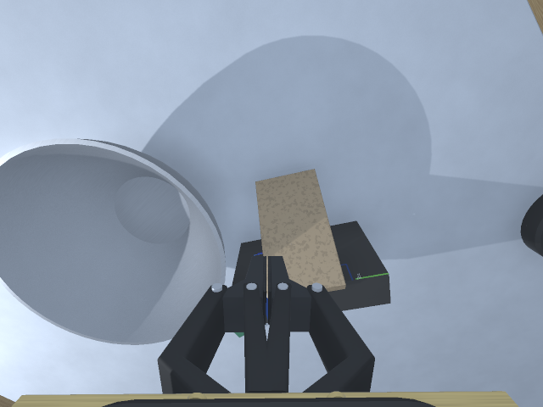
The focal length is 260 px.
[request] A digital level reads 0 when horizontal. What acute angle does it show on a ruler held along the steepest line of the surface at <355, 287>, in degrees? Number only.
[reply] 0
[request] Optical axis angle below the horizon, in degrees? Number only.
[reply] 66
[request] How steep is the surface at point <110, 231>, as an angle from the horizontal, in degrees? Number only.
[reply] 50
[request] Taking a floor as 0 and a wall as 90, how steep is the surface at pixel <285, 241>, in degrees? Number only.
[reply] 56
